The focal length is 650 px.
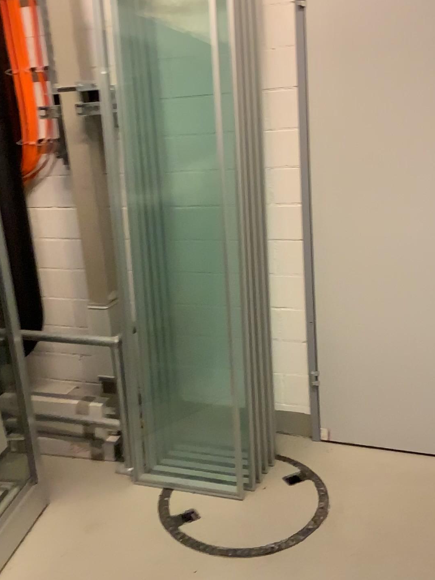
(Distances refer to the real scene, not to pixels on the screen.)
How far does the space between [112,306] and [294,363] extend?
0.81 meters

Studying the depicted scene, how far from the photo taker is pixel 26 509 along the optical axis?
2474 mm

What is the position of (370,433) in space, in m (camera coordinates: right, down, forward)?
(0.64, 0.60, 2.74)

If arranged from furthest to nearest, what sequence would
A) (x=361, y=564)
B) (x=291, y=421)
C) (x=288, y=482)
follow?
(x=291, y=421)
(x=288, y=482)
(x=361, y=564)

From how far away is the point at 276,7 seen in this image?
7.68 feet

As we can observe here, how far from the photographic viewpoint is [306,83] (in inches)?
93.8

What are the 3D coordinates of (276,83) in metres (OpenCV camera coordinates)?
(0.22, -0.77, 2.41)

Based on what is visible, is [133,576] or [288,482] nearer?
[133,576]

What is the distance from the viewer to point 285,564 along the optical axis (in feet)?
7.00

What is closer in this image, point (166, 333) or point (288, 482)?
point (288, 482)

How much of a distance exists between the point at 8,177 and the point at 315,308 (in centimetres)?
149

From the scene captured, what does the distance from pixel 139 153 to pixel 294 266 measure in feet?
2.55

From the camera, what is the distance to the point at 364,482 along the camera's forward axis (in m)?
2.52

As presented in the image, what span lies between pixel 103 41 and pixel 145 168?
1.75ft

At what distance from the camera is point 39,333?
314 cm

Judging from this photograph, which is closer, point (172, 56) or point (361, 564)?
point (361, 564)

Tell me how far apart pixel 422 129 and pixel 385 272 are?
55cm

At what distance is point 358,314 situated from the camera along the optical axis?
2.59 m

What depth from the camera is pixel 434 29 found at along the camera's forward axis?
2167 millimetres

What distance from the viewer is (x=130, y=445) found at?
2645 mm

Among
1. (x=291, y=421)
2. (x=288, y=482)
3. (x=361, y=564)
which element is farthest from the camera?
(x=291, y=421)

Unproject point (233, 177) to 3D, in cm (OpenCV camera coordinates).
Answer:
(6, -42, 242)

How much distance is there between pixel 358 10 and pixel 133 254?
121 centimetres
